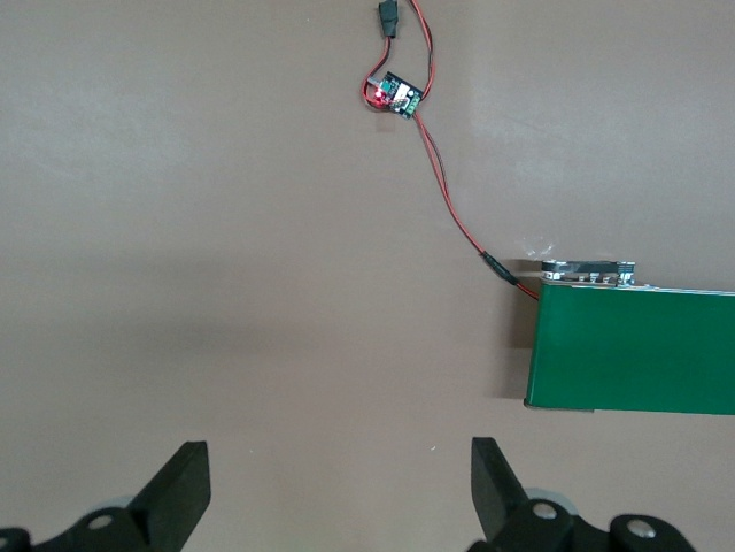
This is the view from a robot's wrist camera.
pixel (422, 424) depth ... 61 cm
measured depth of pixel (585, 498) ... 63 cm
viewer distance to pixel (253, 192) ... 54 cm
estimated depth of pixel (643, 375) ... 52 cm
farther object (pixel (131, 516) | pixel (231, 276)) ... pixel (231, 276)
